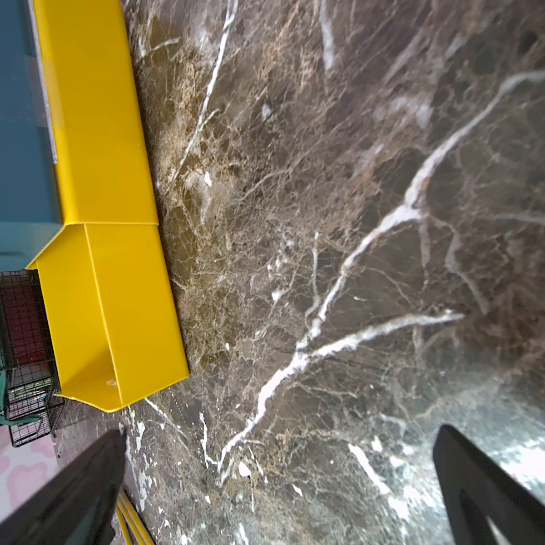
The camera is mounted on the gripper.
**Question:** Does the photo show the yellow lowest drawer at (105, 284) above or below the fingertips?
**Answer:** Above

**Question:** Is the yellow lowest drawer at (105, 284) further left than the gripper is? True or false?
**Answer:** True

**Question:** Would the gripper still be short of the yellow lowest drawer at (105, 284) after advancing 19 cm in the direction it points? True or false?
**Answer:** False

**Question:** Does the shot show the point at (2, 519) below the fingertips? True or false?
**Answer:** True

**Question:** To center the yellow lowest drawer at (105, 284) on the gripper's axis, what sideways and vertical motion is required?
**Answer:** Left 13.0 cm; down 2.4 cm

